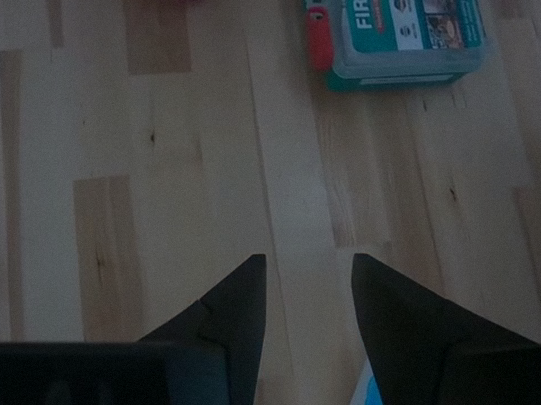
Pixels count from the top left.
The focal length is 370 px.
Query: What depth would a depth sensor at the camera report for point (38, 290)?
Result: That's 9.3 in.
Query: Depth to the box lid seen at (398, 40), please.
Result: About 9.6 in.
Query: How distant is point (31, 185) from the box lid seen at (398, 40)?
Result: Around 10.5 in, point to point.
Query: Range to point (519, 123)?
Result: Close to 11.8 in.
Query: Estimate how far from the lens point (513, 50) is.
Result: About 12.3 in.
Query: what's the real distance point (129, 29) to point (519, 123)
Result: It's about 12.6 in.
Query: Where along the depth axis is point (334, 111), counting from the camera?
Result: 11.2 in.
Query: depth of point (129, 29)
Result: It's 10.8 in away.
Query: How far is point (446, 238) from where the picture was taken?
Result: Around 10.9 in.
